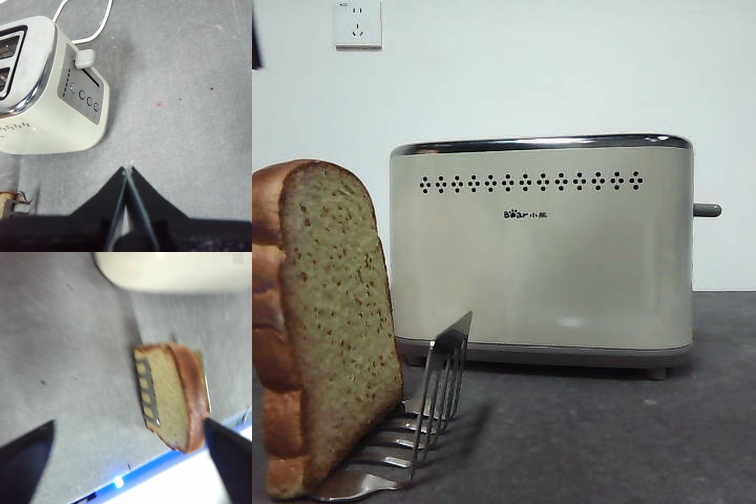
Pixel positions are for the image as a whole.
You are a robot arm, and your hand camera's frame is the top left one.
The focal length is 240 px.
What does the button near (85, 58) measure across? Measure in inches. 1.1 inches
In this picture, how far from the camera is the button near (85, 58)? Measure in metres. 0.326 metres
